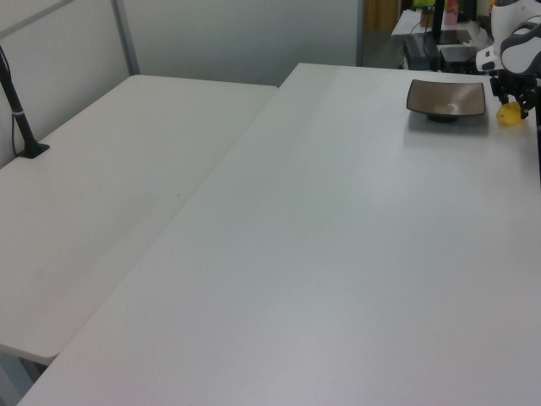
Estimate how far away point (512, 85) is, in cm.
135.4
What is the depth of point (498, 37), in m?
1.27
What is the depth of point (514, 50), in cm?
115.9
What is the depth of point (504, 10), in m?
1.21
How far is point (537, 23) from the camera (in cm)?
116.9
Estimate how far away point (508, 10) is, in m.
1.21
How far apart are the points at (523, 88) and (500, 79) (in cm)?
6.3
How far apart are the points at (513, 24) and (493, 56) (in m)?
0.11
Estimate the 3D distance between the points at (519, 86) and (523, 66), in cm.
21.6
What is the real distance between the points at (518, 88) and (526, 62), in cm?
23.1
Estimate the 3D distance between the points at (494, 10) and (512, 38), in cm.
10.9
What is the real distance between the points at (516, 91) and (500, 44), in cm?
16.2
